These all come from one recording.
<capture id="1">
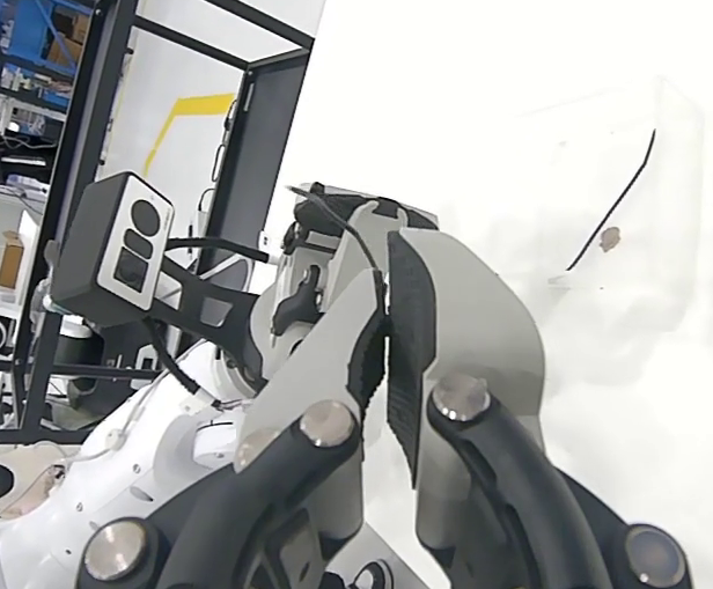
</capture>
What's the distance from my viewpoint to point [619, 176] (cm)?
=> Around 29.1 cm.
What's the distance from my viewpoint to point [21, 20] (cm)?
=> Around 350.7 cm.
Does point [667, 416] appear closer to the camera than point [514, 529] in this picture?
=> No.
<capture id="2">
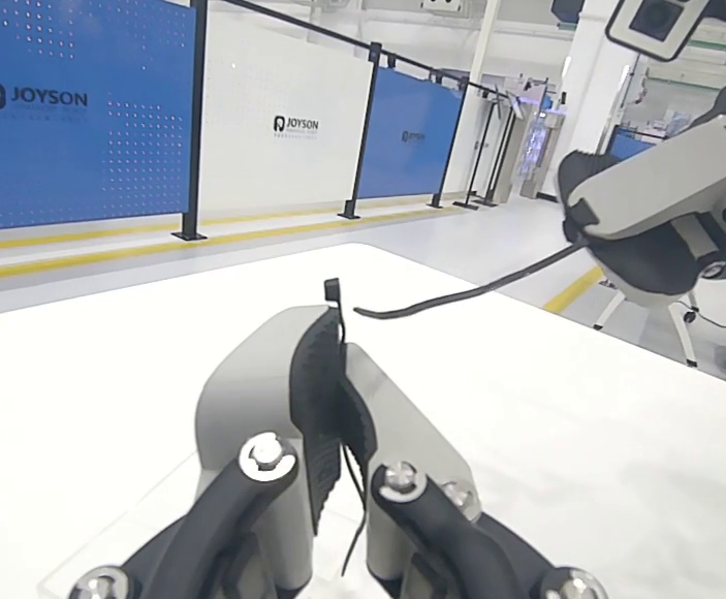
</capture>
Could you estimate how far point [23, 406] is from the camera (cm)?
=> Around 29.8 cm.
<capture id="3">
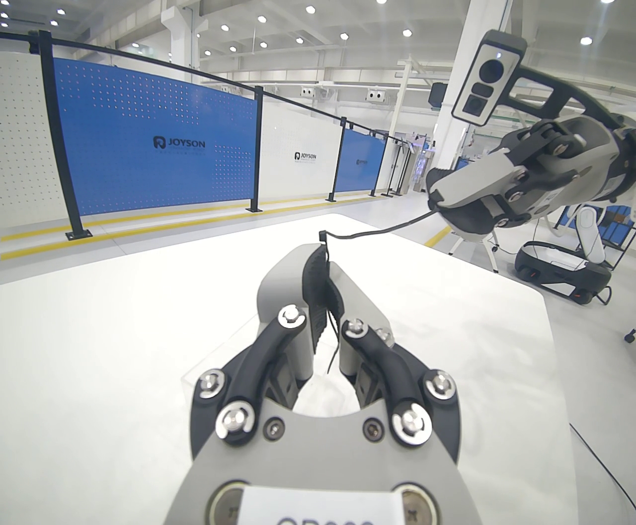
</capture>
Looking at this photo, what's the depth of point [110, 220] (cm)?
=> Around 176.5 cm.
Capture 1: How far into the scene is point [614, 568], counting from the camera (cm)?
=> Around 6.9 cm.
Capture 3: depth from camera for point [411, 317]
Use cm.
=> Around 35.6 cm.
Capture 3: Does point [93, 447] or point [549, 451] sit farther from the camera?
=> Point [549, 451].
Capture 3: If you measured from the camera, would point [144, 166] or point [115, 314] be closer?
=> Point [115, 314].
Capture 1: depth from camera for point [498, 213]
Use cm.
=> Around 36.0 cm.
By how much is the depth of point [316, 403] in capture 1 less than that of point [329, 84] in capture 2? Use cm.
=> 307.9 cm.
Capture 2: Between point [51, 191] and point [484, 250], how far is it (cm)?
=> Around 264.4 cm.
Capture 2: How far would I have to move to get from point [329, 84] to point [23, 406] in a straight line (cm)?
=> Around 319.6 cm.
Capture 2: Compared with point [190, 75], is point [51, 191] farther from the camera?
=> No.
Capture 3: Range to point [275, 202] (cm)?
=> Around 308.6 cm.
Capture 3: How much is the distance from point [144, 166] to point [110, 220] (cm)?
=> Around 50.8 cm.
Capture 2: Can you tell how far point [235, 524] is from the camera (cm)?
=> Around 7.8 cm.
